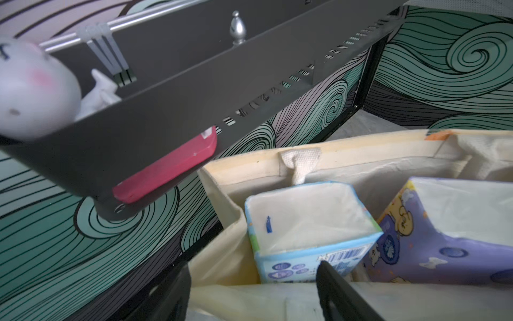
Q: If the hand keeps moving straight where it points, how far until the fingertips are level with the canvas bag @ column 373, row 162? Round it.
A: 0.10 m
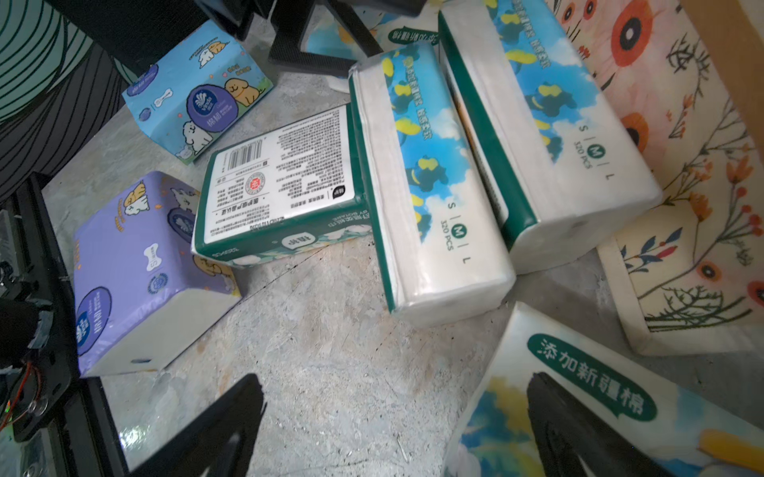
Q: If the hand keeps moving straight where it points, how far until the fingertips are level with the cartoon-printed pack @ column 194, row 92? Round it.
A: 0.24 m
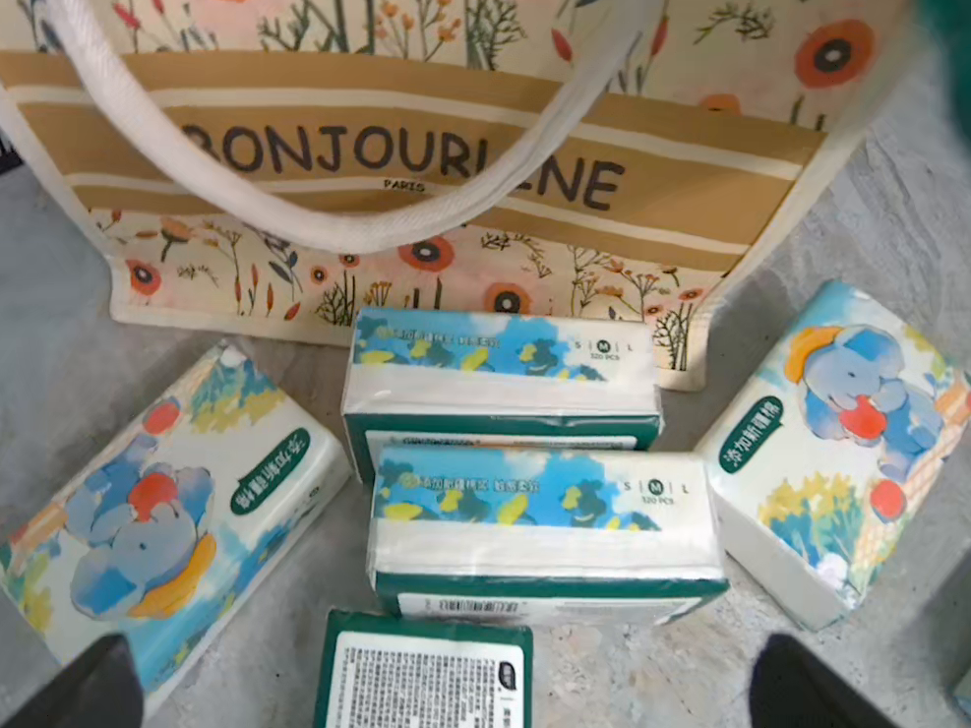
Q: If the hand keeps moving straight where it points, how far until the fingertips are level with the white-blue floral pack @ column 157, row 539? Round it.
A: 0.15 m
